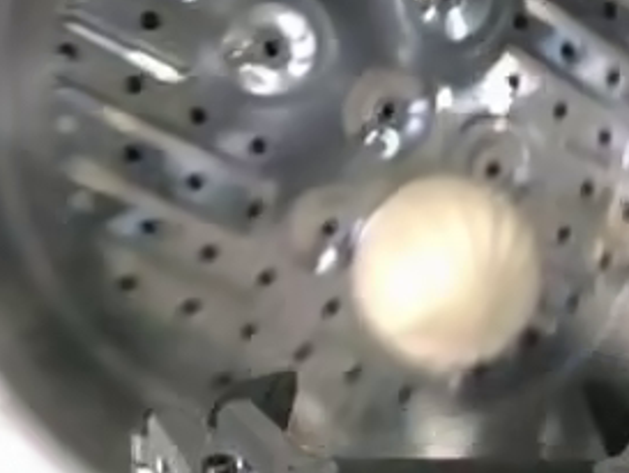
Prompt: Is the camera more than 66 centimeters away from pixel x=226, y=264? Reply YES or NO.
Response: NO.

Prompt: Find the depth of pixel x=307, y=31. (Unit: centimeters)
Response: It's 27.8 centimeters away.

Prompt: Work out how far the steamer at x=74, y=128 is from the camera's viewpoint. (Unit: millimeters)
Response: Maybe 280 millimeters.

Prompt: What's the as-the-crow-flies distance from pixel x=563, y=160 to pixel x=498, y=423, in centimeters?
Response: It's about 11.4 centimeters.

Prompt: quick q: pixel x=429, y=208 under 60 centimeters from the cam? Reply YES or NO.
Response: YES.

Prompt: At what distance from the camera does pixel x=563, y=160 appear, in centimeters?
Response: Approximately 30.4 centimeters.

